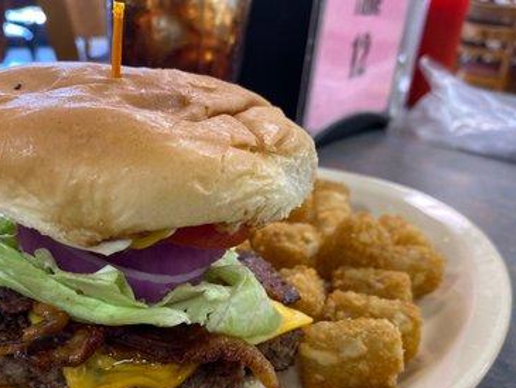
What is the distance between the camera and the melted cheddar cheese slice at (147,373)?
Approximately 12.0 in.
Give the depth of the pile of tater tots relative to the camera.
Somewhere near 15.3 in.
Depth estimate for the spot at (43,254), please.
About 12.4 in.
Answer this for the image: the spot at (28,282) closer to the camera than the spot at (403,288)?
Yes
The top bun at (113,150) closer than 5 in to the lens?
No
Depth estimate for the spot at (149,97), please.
12.1 in.
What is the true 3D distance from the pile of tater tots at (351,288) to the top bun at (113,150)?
Roughly 5.5 in.
